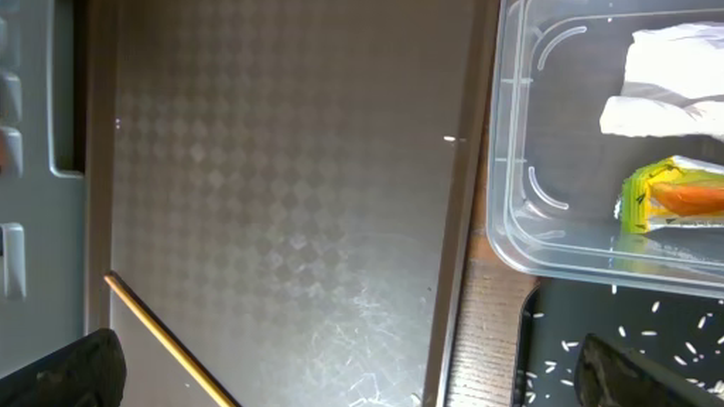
1. The spot at (x=579, y=327) to the spot at (x=655, y=294), how far, in centimetres? Tell me briefly.
Looks like 4.4 centimeters.
2. What's the range from the camera to the spot at (x=655, y=294), in centimetres? Tell me briefly.
25.8 centimeters from the camera.
3. Please compare the spot at (x=696, y=28) and the spot at (x=579, y=327) and say which is nearer to the camera. Answer in a sentence.
That's the spot at (x=696, y=28).
